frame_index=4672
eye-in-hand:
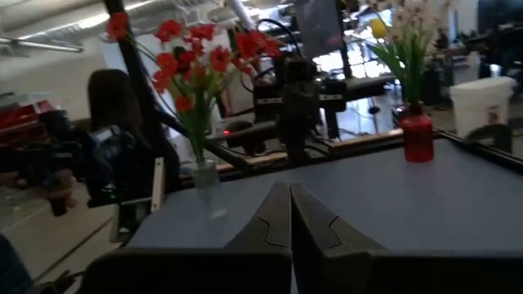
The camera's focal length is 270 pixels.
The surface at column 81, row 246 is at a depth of 95in.
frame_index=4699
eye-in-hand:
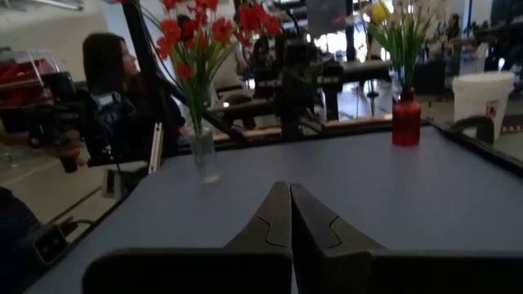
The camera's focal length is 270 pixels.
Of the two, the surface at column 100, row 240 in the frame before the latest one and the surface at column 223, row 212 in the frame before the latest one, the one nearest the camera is the surface at column 223, row 212 in the frame before the latest one.
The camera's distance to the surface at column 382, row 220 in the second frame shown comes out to 15in.
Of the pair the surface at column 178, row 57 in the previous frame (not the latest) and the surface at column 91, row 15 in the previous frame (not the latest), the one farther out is the surface at column 91, row 15 in the previous frame (not the latest).
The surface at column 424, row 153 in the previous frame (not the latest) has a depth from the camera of 22in.
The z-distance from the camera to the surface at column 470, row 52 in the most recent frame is 157in.
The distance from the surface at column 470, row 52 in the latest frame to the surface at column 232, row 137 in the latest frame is 189in.
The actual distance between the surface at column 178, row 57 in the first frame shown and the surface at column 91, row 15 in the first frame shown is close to 215in.
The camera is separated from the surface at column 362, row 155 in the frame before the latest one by 27in.
